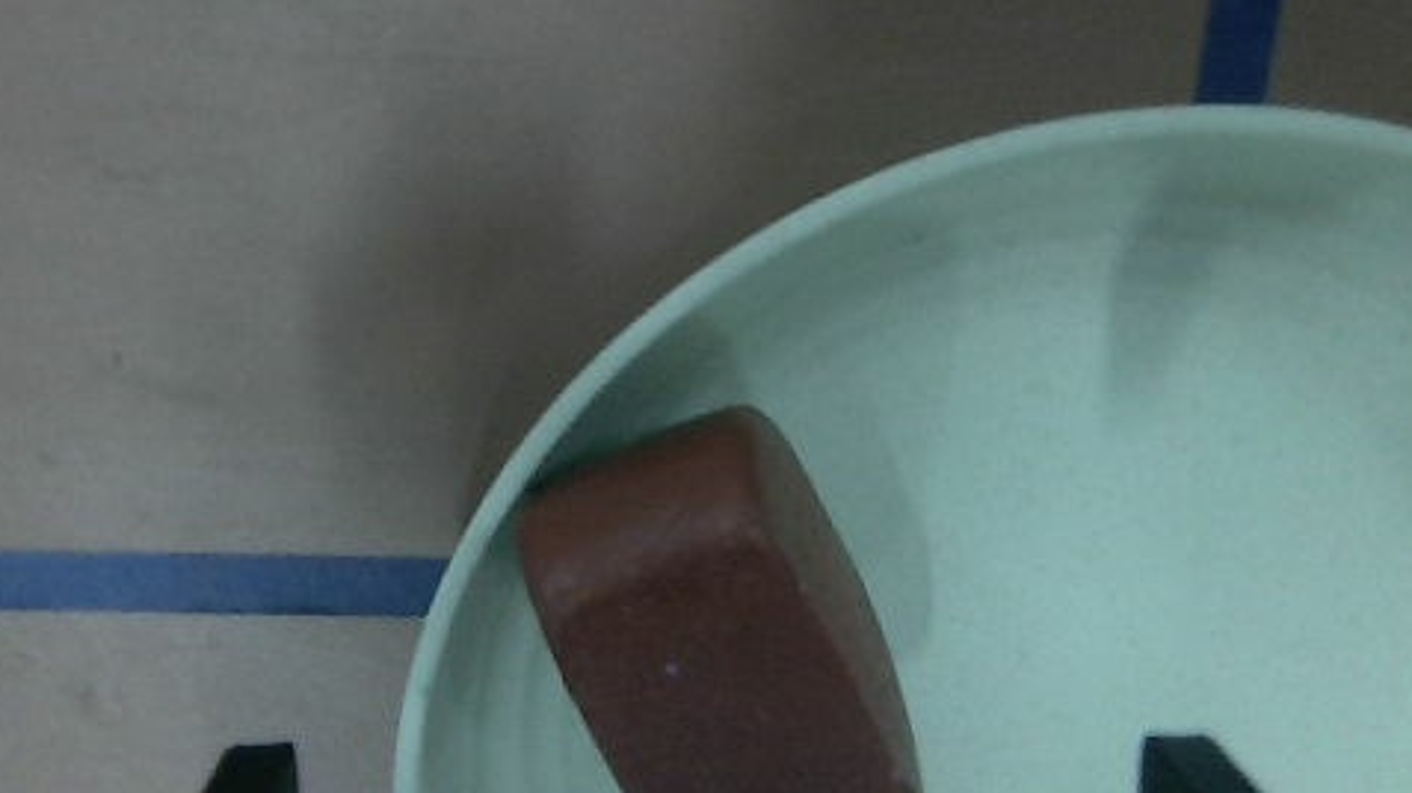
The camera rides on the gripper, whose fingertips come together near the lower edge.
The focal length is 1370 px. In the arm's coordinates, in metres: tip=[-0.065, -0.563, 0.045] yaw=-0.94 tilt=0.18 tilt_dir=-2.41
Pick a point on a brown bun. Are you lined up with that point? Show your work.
Brown bun: at (723, 658)
Where the gripper would land: (707, 760)
Error right in the picture ≈ 0.002 m
Error up in the picture ≈ 0.015 m
Picture right, in the arm's axes = (cos(yaw), sin(yaw)) = (cos(-0.94), sin(-0.94)) = (0.590, -0.808)
Picture up, in the arm's axes = (-sin(yaw), cos(yaw)) = (0.808, 0.590)
Move = error right · picture right + error up · picture up = 0.002 · (0.590, -0.808) + 0.015 · (0.808, 0.590) = (0.013, 0.007) m
Target = tip + move = (-0.065, -0.563) + (0.013, 0.007) = (-0.052, -0.556) m
Length of the move = √(0.013² + 0.007²) = 0.015 m
Lined up (within 0.02 m)? 0.015 < 0.02, so yes
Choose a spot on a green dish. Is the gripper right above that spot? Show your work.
Green dish: at (1188, 457)
Where the gripper would land: (707, 760)
Error right in the picture ≈ 0.074 m
Error up in the picture ≈ 0.019 m
Picture right, in the arm's axes = (cos(yaw), sin(yaw)) = (cos(-0.94), sin(-0.94)) = (0.590, -0.808)
Picture up, in the arm's axes = (-sin(yaw), cos(yaw)) = (0.808, 0.590)
Move = error right · picture right + error up · picture up = 0.074 · (0.590, -0.808) + 0.019 · (0.808, 0.590) = (0.059, -0.049) m
Target = tip + move = (-0.065, -0.563) + (0.059, -0.049) = (-0.006, -0.612) m
Length of the move = √(0.059² + (-0.049)²) = 0.077 m
Lined up (within 0.02 m)? 0.077 ≥ 0.02, so no
